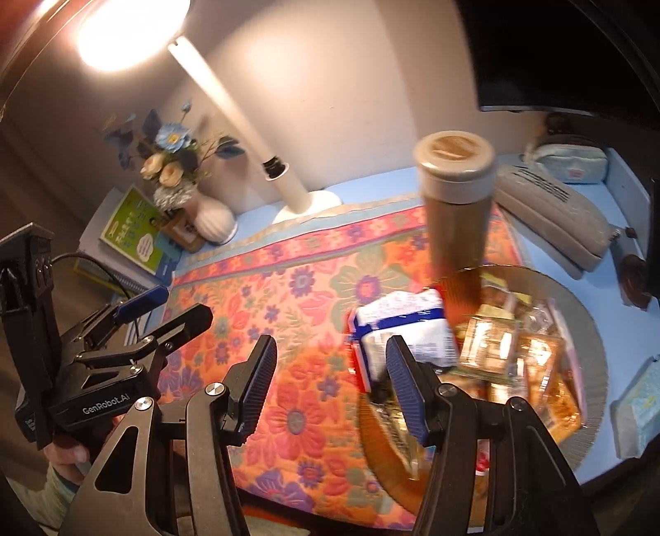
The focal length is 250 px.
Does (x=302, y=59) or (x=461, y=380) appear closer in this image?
(x=461, y=380)

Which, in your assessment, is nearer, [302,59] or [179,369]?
[302,59]

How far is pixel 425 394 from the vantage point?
0.07m

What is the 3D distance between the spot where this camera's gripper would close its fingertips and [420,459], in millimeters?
133

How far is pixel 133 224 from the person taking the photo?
20.61 inches

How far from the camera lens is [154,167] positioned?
1.230 ft

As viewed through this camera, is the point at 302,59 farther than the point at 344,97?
No

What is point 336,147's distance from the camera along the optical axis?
0.45 meters

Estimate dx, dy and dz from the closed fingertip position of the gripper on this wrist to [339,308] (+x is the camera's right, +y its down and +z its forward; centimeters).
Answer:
(1.6, 1.1, 23.6)

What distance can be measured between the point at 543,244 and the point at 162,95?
0.70m

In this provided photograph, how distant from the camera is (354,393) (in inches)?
11.56

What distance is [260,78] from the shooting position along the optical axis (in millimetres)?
320

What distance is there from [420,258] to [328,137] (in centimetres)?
28.0

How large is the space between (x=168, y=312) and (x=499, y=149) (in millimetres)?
837

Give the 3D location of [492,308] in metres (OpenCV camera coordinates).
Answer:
(0.158, 0.032, 0.205)

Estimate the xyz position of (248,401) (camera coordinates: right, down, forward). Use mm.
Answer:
(-27, 44, 78)

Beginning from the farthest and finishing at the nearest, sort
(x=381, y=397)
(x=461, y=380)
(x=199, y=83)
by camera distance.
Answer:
(x=199, y=83) > (x=381, y=397) > (x=461, y=380)

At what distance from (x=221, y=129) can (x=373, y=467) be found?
56.4 centimetres

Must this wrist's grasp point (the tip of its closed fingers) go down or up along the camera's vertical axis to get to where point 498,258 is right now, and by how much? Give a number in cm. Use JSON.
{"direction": "up", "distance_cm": 5.9}

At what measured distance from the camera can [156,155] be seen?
37.7 centimetres

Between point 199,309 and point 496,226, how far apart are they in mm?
383

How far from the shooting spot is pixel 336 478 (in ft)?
0.79

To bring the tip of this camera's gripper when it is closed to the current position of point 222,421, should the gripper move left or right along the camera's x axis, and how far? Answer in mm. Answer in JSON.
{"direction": "left", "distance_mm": 35}

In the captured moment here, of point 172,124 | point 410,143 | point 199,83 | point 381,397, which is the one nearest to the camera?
point 381,397

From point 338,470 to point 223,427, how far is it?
0.27m

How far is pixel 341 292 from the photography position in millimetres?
376

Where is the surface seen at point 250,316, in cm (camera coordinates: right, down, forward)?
(-13.6, 7.2, 43.0)
